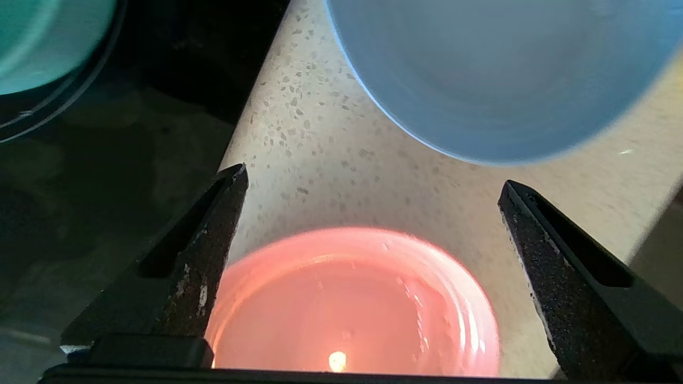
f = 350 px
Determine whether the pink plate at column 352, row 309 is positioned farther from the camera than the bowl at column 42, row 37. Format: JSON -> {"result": true}
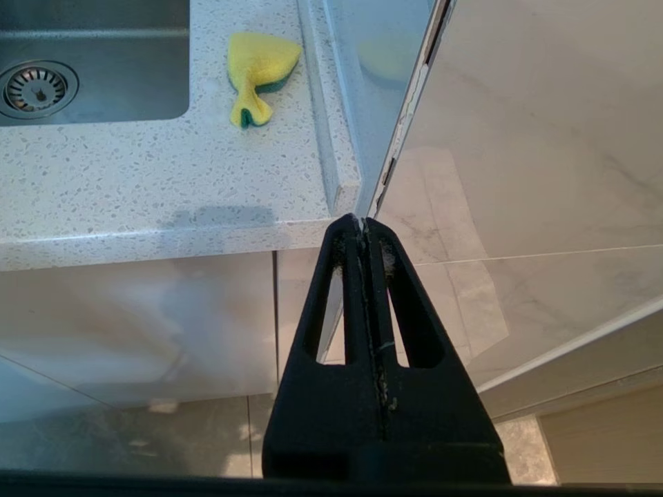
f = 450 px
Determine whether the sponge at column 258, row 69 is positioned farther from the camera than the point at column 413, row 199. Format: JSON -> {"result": true}
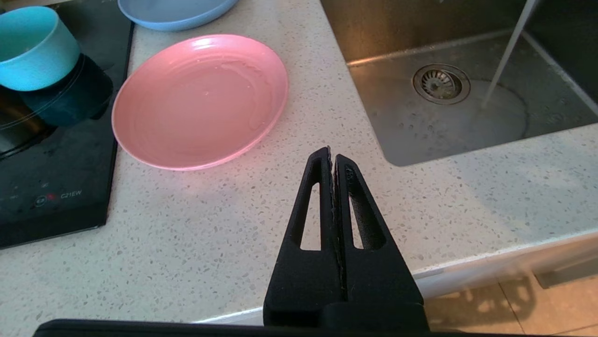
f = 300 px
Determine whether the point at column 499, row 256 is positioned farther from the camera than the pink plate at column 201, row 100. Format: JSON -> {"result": false}
